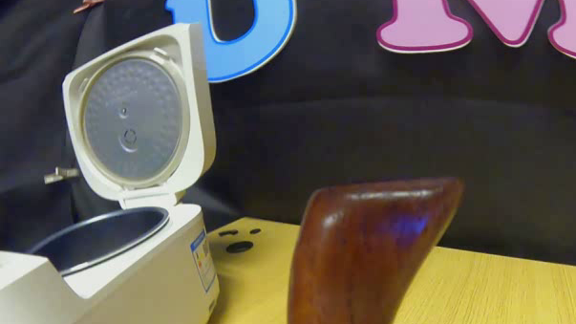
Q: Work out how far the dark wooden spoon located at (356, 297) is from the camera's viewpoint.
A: 54 millimeters
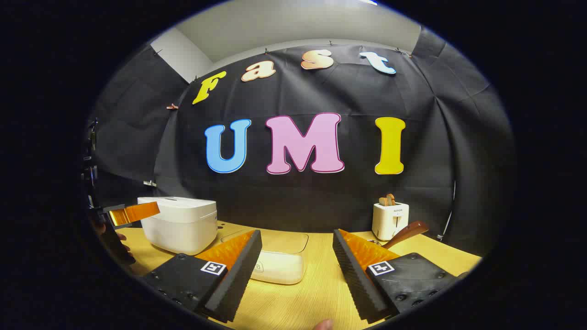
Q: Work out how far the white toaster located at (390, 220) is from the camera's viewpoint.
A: 456 millimeters
